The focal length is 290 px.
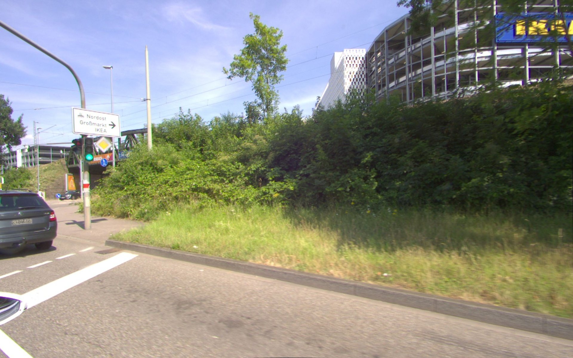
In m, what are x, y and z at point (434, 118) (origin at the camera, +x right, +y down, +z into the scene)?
(5.39, -2.31, 10.66)

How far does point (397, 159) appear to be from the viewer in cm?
1083

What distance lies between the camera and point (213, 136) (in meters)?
18.8

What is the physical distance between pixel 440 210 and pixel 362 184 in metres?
2.35

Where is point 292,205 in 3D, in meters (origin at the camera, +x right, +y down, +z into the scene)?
(0.19, 0.71, 10.02)

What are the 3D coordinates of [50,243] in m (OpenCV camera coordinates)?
(-5.70, 1.36, 7.06)

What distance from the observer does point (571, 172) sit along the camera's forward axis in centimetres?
784

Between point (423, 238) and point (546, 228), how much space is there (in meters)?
3.21

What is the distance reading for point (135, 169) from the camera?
15232mm

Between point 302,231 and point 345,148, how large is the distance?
12.5 feet

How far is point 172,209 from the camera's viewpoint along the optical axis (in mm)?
12368

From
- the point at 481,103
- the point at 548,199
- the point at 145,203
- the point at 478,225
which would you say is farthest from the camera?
the point at 145,203

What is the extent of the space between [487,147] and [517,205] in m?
2.65

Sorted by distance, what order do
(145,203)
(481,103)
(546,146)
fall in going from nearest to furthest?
(481,103) → (546,146) → (145,203)

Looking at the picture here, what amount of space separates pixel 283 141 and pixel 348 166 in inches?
145

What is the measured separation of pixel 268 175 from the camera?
1132 centimetres

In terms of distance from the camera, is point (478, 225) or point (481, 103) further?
point (478, 225)

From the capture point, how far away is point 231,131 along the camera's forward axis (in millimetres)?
20220

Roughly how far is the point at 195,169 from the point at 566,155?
14.7 metres

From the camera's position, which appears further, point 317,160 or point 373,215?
point 317,160

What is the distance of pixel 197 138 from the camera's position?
2359 cm

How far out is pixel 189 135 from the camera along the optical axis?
21155 millimetres

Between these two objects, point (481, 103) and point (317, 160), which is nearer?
point (481, 103)
